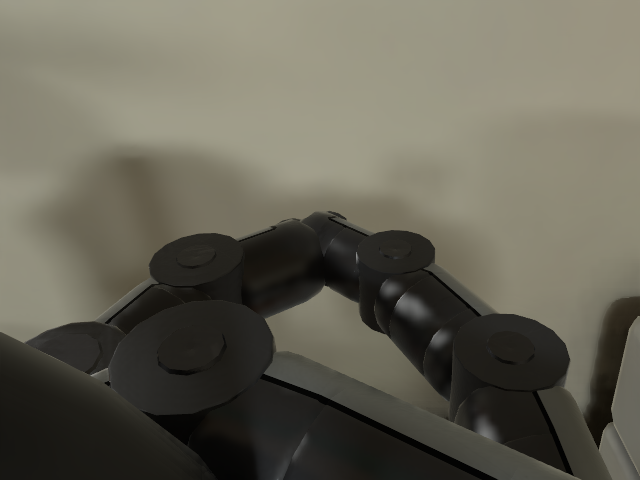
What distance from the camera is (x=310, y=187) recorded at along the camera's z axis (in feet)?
1.197

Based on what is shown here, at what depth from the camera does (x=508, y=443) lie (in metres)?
0.075

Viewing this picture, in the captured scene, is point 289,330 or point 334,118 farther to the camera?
point 289,330

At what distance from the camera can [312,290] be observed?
124mm

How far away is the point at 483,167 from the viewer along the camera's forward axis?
0.353 metres

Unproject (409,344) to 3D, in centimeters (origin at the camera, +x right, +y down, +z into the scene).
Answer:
(1.6, 1.9, 10.2)

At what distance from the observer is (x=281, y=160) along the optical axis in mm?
356

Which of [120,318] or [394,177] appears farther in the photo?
[394,177]

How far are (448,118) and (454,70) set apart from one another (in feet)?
0.092

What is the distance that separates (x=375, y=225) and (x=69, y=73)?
0.681 feet

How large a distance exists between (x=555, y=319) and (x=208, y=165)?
0.267 m

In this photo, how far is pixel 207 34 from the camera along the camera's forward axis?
0.319 m

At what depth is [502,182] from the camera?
1.173 feet

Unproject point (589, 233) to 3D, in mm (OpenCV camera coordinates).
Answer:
(177, -4, 374)

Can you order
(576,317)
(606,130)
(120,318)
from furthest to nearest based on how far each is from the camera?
(576,317), (606,130), (120,318)

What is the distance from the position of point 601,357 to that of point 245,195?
29.0 centimetres

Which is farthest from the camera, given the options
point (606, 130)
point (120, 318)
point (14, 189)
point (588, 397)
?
point (588, 397)

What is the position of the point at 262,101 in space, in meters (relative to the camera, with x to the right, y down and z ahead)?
(-0.034, -0.082, 0.337)

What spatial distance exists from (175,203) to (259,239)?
0.878 feet

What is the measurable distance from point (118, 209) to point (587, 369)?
36.2cm

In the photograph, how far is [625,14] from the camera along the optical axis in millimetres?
305

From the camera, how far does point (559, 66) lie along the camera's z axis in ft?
1.049
